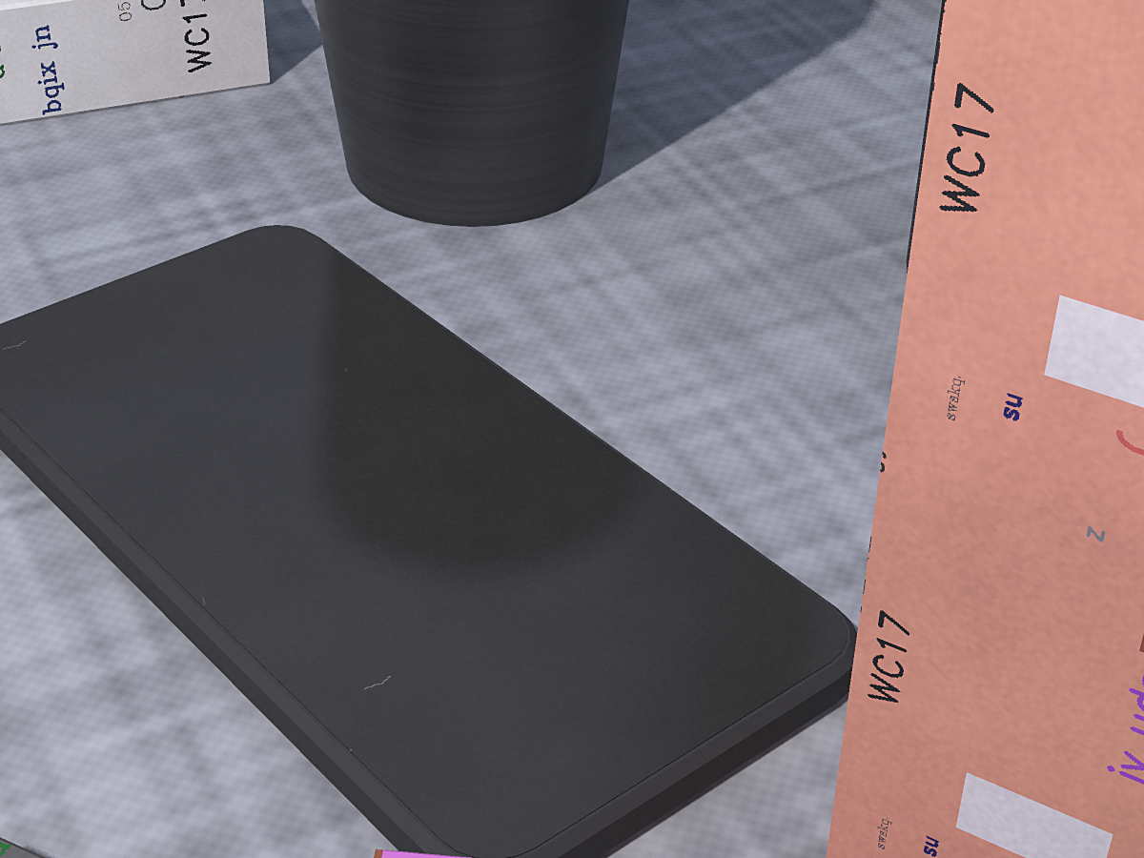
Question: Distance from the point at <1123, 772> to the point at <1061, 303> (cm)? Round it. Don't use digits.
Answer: five centimetres

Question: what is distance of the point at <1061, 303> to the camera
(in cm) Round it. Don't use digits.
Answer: fifteen centimetres

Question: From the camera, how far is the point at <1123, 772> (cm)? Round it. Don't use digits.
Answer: seventeen centimetres

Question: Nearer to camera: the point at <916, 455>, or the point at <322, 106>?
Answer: the point at <916, 455>

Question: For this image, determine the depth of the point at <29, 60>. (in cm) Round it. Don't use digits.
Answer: forty-one centimetres

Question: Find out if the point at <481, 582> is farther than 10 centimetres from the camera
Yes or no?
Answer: yes

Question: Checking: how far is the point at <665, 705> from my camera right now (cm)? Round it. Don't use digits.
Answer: twenty-seven centimetres

